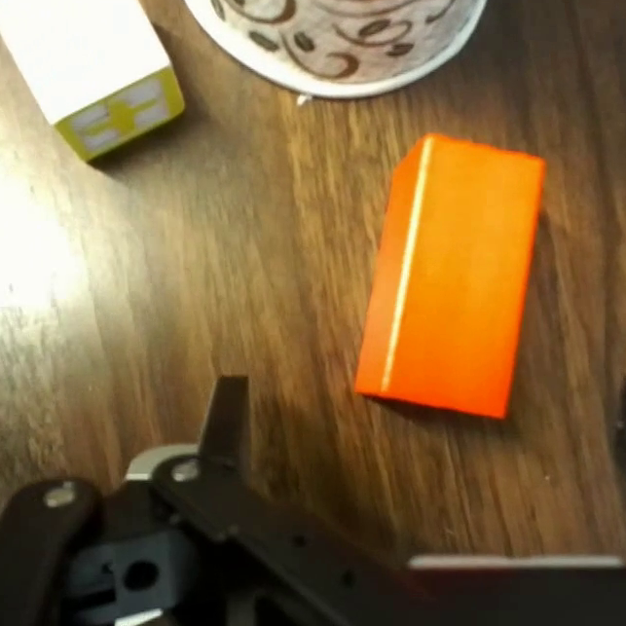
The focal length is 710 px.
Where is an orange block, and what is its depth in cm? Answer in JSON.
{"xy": [456, 277], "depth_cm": 15.3}
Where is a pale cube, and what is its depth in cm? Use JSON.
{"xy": [95, 54], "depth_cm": 15.1}
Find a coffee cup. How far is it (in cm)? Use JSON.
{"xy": [343, 15], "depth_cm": 15.1}
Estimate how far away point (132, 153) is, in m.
0.178
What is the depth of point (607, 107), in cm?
19.1
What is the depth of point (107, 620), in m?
0.114
